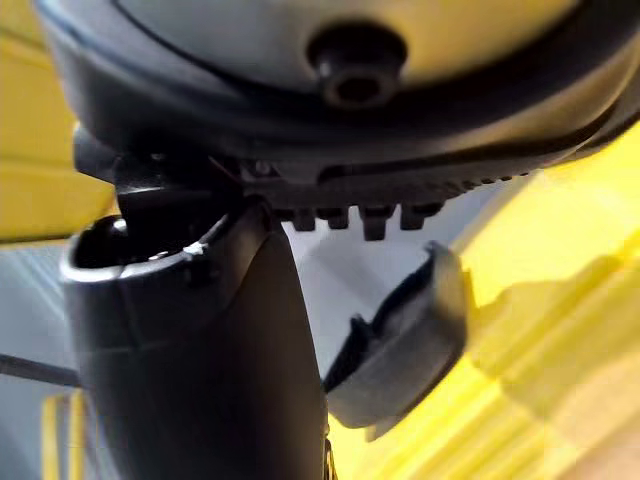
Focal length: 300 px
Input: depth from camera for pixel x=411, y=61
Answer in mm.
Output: 48 mm
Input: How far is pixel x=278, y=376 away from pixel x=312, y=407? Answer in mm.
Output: 21 mm
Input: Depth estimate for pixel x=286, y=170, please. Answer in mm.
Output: 65 mm
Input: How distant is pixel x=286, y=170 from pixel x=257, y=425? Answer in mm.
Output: 51 mm
